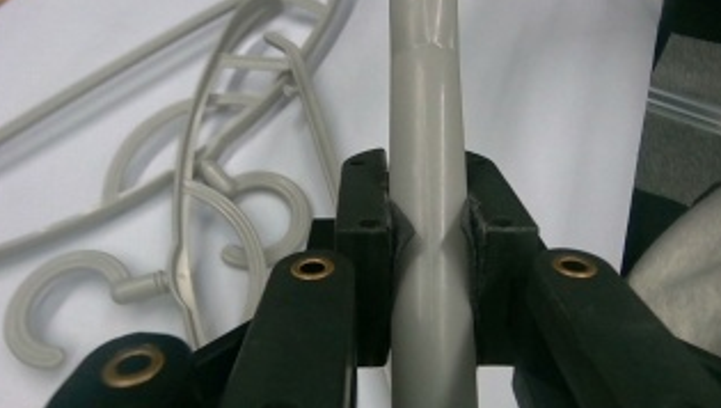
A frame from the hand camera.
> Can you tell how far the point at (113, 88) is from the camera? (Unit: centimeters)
37 cm.
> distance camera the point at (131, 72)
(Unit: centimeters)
37 cm.
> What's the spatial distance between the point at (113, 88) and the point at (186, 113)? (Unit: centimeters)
7 cm.
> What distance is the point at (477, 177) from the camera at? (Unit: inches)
4 in.
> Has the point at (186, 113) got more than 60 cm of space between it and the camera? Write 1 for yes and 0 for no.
0
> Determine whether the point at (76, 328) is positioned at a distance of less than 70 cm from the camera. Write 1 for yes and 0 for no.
1
